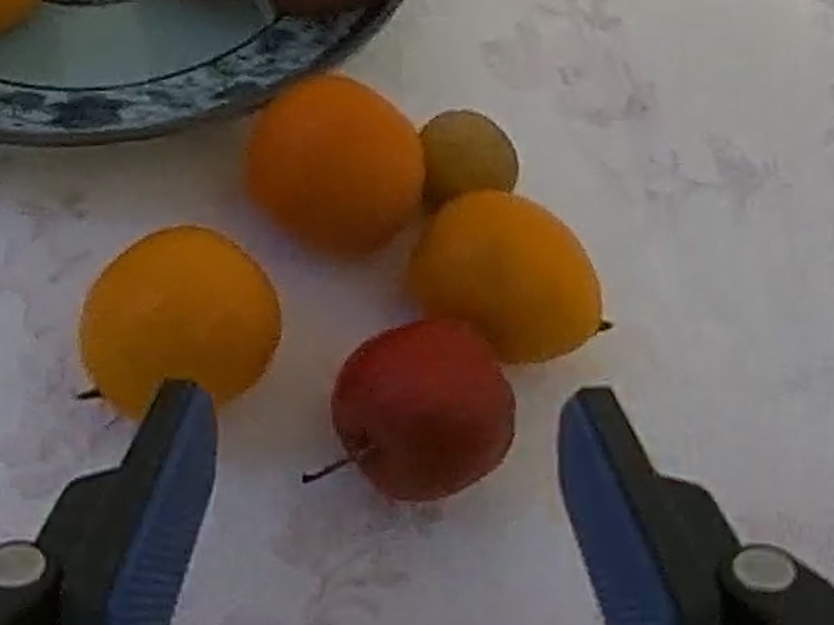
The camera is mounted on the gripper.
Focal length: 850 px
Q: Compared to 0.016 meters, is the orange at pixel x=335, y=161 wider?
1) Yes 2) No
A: 1
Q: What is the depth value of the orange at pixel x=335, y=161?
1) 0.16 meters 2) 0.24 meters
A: 1
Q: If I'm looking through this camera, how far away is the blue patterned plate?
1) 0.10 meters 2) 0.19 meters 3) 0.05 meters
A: 2
